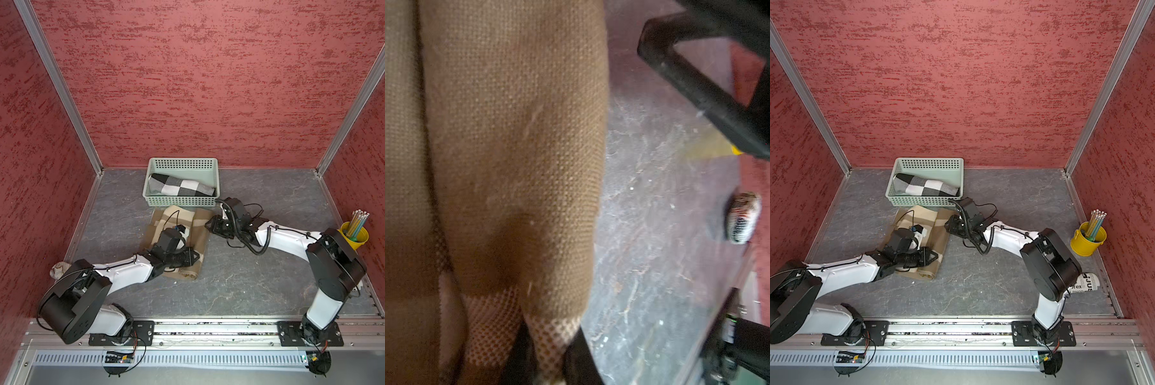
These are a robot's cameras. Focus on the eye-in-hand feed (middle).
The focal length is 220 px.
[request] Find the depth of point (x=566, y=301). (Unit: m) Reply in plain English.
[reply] The depth of point (x=566, y=301) is 0.073 m.
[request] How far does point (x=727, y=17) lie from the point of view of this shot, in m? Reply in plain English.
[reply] The camera sees point (x=727, y=17) at a depth of 0.071 m.
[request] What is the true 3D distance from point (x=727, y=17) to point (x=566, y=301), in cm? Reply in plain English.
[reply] The segment joining point (x=727, y=17) and point (x=566, y=301) has a length of 9.7 cm.
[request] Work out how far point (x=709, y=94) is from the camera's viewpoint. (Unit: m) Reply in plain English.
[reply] The camera is separated from point (x=709, y=94) by 0.113 m.
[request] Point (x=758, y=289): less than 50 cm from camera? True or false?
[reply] False
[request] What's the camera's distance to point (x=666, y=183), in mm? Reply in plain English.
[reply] Along the camera's viewing axis, point (x=666, y=183) is 275 mm out.
